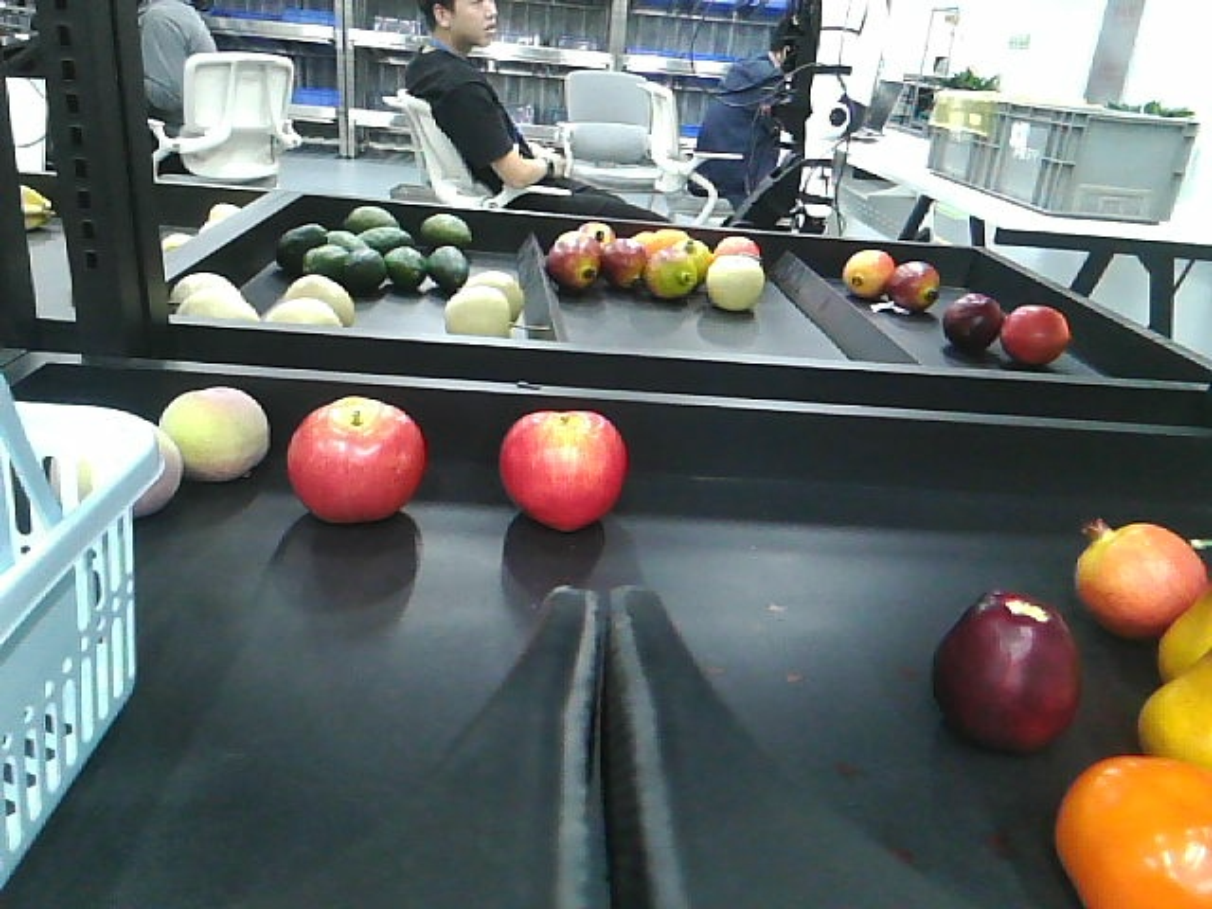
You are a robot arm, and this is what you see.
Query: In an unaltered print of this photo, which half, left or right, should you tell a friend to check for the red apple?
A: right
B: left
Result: B: left
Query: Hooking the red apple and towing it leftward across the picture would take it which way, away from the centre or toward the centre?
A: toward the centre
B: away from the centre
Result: B: away from the centre
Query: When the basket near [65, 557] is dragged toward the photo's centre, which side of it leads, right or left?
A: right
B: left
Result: A: right
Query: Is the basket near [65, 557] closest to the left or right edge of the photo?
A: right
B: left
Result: B: left
